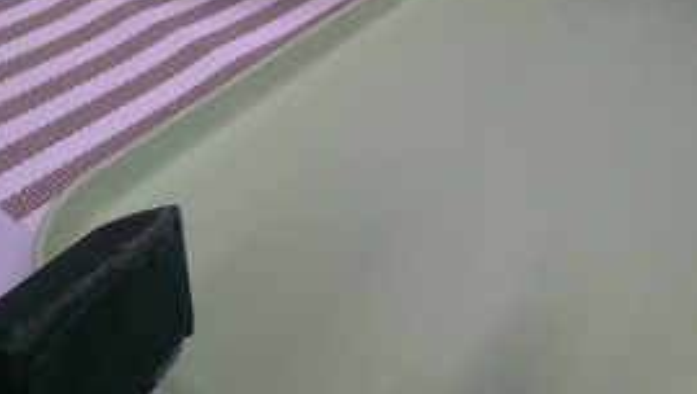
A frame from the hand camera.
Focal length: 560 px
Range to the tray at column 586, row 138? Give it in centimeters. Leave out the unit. 21.7
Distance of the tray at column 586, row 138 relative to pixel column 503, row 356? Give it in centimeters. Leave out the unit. 10.3
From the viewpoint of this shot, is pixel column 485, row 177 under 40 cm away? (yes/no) Yes
